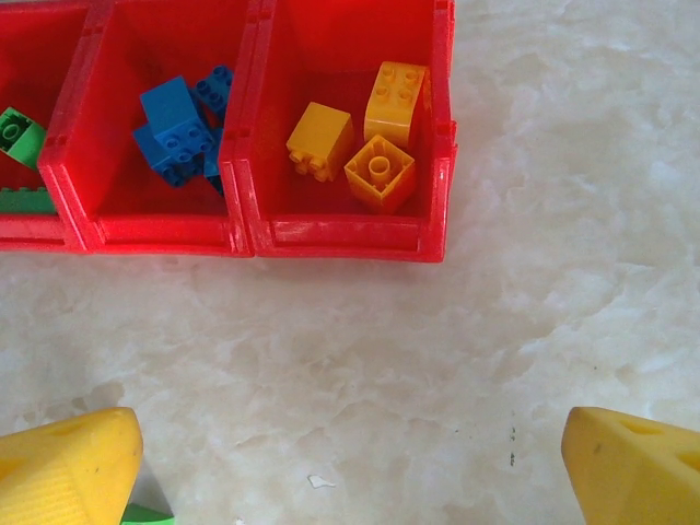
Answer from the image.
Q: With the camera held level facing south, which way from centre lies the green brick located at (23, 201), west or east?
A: east
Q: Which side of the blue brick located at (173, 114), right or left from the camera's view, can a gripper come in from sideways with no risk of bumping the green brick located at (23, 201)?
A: right
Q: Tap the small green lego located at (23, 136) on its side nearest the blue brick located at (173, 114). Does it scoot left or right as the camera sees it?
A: left
